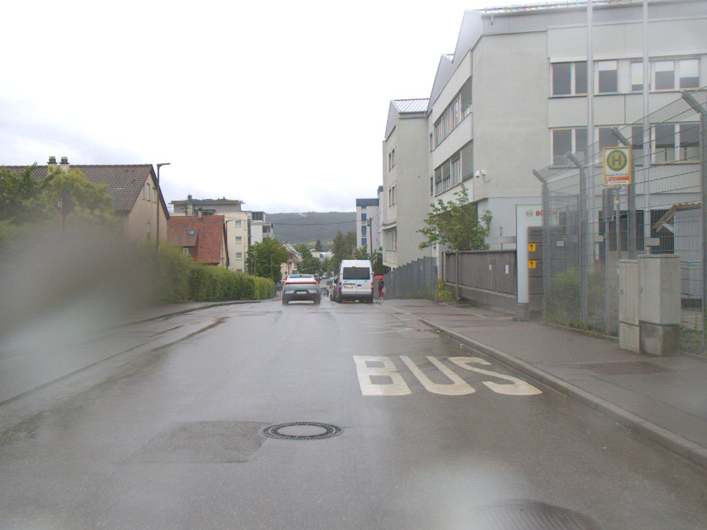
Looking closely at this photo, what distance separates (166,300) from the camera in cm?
3548

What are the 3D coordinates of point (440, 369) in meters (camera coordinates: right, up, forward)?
(1.33, -1.52, 11.40)

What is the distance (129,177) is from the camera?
48883 millimetres

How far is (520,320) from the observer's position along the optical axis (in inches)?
819

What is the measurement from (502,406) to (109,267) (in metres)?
19.9

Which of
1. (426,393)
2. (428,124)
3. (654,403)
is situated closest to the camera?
(654,403)

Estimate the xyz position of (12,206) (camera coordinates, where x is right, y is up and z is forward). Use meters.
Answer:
(-11.83, 1.94, 25.47)

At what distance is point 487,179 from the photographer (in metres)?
38.2

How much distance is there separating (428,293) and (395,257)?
3115 cm

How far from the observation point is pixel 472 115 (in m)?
41.2

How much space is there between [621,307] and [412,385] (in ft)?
18.9

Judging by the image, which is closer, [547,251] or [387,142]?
[547,251]

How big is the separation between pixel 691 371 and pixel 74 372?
869cm

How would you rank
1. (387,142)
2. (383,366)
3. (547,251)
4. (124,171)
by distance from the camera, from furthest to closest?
1. (387,142)
2. (124,171)
3. (547,251)
4. (383,366)

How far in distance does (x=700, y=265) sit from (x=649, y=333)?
1285mm

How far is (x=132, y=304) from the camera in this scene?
1156 inches

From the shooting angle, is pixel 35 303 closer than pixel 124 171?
Yes

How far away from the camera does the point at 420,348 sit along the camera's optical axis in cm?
1427

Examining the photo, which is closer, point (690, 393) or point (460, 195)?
point (690, 393)

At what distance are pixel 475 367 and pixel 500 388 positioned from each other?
7.10ft

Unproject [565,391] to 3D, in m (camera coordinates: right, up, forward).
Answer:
(2.58, -1.46, 9.08)

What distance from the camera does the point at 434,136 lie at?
5783 cm

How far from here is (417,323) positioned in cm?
2125
